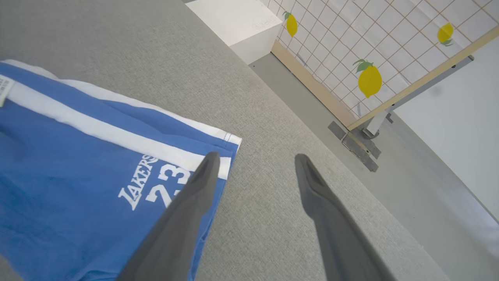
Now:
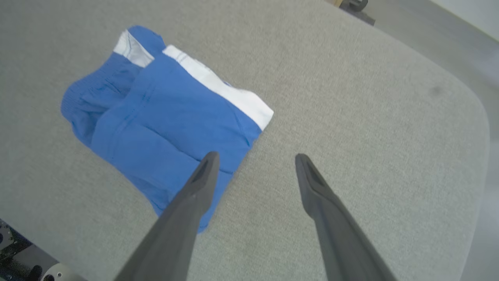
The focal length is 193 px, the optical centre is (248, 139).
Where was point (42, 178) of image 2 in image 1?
out of view
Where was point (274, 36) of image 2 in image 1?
[295, 236]
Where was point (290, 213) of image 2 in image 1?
out of view
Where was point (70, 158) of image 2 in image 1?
out of view
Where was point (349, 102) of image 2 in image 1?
out of view
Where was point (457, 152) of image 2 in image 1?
out of view
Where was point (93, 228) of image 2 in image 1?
out of view
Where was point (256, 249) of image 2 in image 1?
out of view
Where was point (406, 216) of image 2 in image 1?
out of view
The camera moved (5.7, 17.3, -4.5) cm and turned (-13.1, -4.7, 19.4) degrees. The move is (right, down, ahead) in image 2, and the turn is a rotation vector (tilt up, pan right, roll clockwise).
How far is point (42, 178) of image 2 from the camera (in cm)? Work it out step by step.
In image 1: out of view, so can't triangulate
Depth ~ 21.5 cm
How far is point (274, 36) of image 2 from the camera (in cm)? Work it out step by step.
In image 1: (295, 236)
Lens distortion: small
Without the rotation = (295, 236) rotated by (13.1, 4.7, -19.4) degrees = (329, 166)
Disparity in y = 166 - 36 = 130 px
Pixels from centre = 166 - 139 = 27 px
Depth = (focal length * move down - pixels from centre * move ahead) / disparity = (193 * 17.3 - 27 * (-4.5)) / 130 = (3338.9 - (-121.5)) / 130 = 3460.4 / 130 = 26.6 cm
